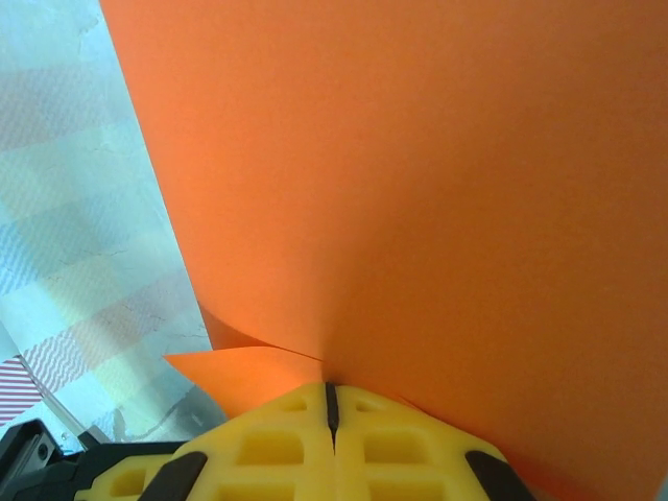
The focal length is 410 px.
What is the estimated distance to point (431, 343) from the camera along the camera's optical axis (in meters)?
0.066

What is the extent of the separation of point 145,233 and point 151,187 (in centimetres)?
2.0

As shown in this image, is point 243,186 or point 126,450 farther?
point 126,450

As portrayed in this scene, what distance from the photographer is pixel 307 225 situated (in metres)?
0.073

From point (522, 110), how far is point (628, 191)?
0.013m

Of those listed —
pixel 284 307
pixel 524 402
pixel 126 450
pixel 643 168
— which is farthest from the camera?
pixel 126 450

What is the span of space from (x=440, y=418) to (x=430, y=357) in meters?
0.014

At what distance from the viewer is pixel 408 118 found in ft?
0.170

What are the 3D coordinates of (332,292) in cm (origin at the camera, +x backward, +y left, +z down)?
(-7.7, -0.1, 0.8)

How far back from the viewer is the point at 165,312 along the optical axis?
138 millimetres

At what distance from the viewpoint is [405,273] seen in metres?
0.064

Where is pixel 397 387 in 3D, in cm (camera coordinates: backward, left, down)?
(-7.7, -1.3, 2.6)

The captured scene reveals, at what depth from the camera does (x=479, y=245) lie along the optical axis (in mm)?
54

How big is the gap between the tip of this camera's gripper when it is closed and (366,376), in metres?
0.017

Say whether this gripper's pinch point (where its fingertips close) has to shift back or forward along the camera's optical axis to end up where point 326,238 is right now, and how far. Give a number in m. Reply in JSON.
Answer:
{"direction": "back", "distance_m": 0.021}

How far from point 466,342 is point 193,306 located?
85 millimetres

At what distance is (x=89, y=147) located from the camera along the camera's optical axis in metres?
0.117

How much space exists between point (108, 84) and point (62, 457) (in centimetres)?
14.7

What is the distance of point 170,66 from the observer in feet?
0.247

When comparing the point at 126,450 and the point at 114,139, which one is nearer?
the point at 114,139

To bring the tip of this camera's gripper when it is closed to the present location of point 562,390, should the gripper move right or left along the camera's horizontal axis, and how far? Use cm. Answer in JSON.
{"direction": "right", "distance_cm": 3.0}

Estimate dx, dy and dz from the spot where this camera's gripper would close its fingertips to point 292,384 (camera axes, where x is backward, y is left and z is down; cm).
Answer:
(-0.8, 1.0, -0.2)

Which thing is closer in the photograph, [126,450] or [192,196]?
[192,196]

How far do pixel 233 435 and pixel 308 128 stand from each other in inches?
2.03

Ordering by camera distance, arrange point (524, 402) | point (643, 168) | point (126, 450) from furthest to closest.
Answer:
point (126, 450)
point (524, 402)
point (643, 168)

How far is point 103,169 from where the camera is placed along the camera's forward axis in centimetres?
11.7

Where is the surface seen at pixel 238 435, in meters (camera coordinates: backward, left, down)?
(-0.068, 0.015, 0.031)
